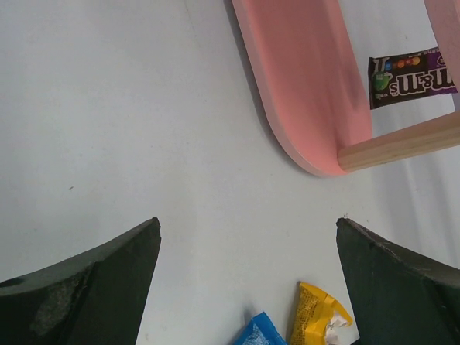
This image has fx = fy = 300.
If the gripper moves 200 mm in the direction it points, is it still short of the pink board at pixel column 296, row 39, or not? True or false?
Answer:
true
What's the fingertip-to-target distance if the target is the yellow bag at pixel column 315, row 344? (Unit: mm) Just the number.
Answer:
202
How far to the side of the end effector does the pink board at pixel column 296, row 39 lie? (Unit: mm) Just the number. Positive means right.
Answer:
56
